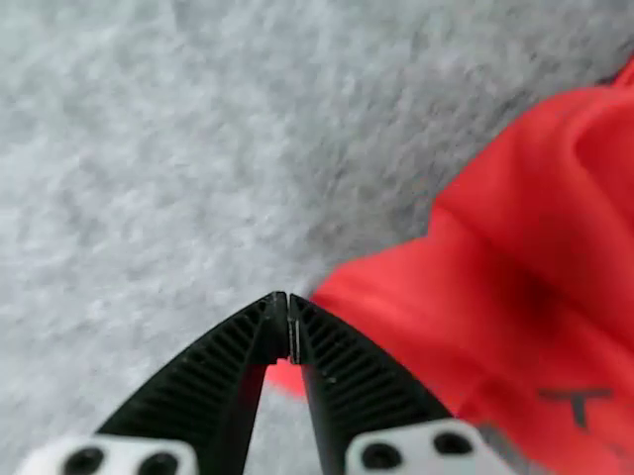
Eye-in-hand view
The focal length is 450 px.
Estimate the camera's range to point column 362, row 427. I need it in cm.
around 8.2 cm

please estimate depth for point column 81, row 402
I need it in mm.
around 173 mm

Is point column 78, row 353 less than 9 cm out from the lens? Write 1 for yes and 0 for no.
0

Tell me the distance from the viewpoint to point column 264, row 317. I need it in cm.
around 11.8 cm

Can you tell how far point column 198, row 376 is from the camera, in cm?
around 9.5 cm

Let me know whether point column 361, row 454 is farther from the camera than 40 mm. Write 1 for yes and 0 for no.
1

